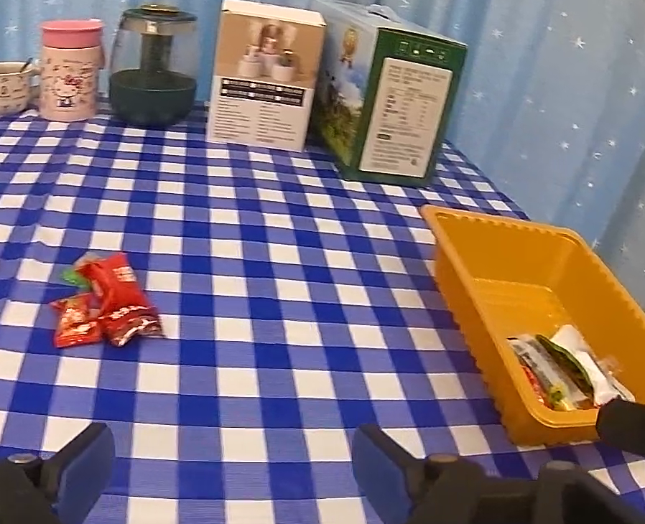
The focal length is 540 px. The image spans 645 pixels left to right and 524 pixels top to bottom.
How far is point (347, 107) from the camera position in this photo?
0.66 metres

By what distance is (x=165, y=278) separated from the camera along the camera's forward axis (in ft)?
1.43

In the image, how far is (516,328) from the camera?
19.73 inches

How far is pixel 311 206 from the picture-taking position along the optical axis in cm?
59.2

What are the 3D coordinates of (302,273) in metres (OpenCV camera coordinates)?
(-0.018, 0.011, 0.487)

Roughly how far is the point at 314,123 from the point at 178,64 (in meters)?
0.21

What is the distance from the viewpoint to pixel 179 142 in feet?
2.21

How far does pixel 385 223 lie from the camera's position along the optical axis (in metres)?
0.60

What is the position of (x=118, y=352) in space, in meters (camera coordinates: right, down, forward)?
(-0.143, 0.063, 0.355)

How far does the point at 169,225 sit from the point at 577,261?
17.15 inches

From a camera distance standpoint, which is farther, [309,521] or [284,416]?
[284,416]

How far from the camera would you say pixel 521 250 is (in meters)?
0.55

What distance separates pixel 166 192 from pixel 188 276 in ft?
0.48

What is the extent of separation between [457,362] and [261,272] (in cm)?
18.9

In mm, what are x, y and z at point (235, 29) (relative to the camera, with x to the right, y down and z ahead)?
(-100, -292, 621)

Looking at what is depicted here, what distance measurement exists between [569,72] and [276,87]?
0.60 m

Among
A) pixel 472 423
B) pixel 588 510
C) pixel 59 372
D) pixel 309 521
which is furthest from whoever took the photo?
pixel 472 423

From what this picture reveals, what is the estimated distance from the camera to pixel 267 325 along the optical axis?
420mm

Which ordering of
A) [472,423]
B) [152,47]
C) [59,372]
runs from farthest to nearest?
1. [152,47]
2. [472,423]
3. [59,372]

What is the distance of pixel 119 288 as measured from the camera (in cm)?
37.9

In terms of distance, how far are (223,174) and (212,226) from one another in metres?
0.12

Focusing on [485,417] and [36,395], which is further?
[485,417]

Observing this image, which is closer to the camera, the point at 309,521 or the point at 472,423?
the point at 309,521
